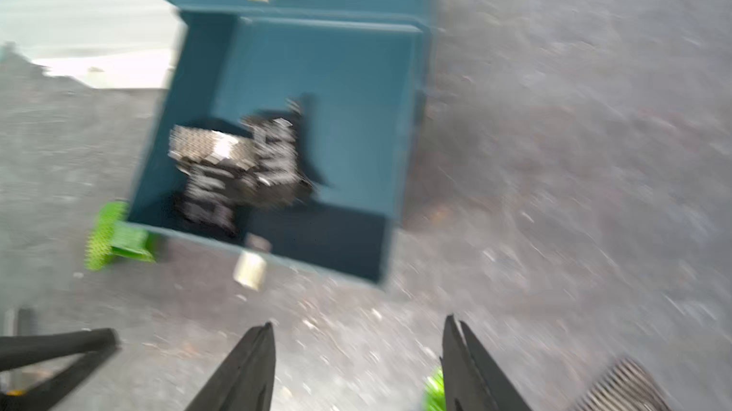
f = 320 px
Query: Based on the hand-eye camera, up or down to aim at the drawer at 250,62?
Result: Shift up.
Query: If the end effector travels 40 centimeters straight along where it's pointed, does it stop short of the drawer at 250,62?
Result: no
Query: How far should you strafe to line up with the drawer at 250,62?
Result: Close to 9.7 centimeters to the left.
